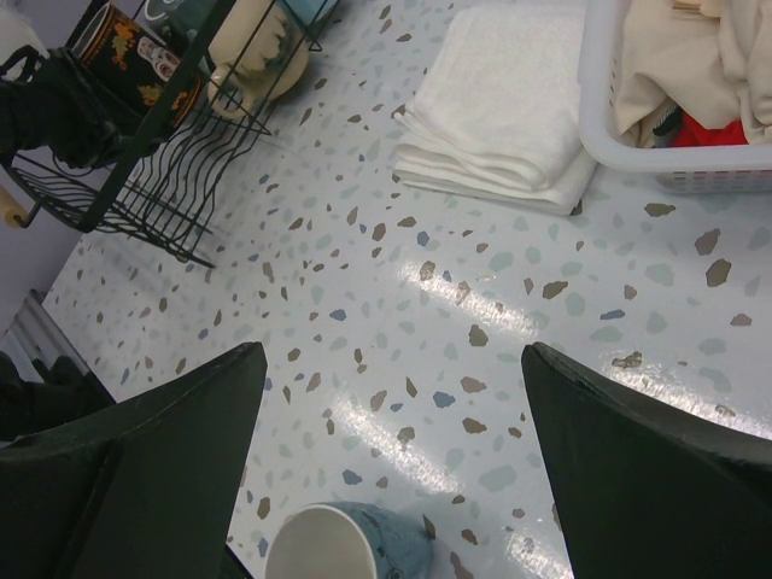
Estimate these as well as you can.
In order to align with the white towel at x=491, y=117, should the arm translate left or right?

Right.

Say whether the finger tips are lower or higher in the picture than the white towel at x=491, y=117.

Lower.

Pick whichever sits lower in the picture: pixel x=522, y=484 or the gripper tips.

Pixel x=522, y=484.

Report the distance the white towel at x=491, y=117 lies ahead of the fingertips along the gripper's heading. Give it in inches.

11.4 in.

